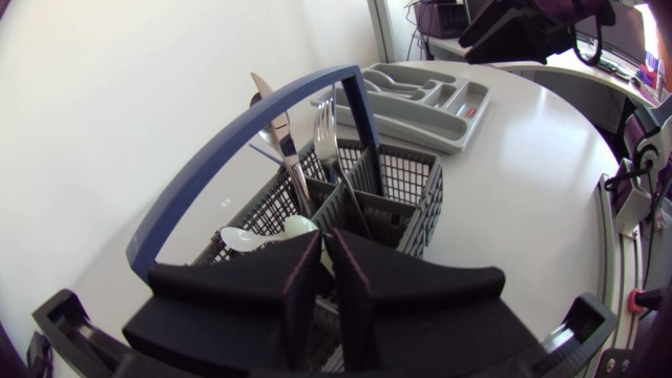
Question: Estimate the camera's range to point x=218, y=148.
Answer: Depth: 0.106m.

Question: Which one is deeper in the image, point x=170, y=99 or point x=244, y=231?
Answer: Probably point x=170, y=99.

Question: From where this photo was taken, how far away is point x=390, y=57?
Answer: Estimated at 0.833m.

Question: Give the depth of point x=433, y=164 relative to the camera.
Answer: Roughly 0.205m.

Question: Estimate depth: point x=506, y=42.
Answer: The camera is 0.142m from point x=506, y=42.

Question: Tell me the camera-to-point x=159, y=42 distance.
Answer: It's roughly 0.442m from the lens.

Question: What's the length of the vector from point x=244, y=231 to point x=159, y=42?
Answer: Straight line: 0.587m.

